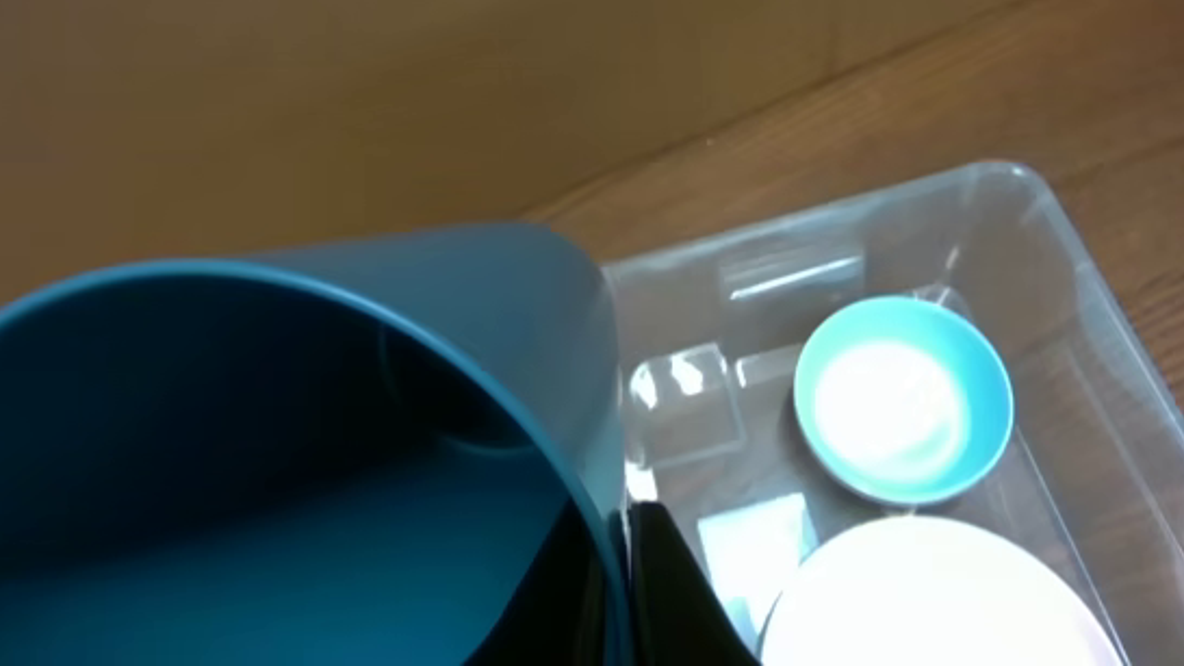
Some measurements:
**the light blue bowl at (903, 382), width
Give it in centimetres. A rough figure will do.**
Approximately 12 cm.

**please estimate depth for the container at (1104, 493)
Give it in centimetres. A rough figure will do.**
42 cm.

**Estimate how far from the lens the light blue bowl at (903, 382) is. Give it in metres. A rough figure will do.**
Around 0.44 m.

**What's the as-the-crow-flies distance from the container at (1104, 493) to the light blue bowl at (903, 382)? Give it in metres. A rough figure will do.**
About 0.13 m, straight-line.

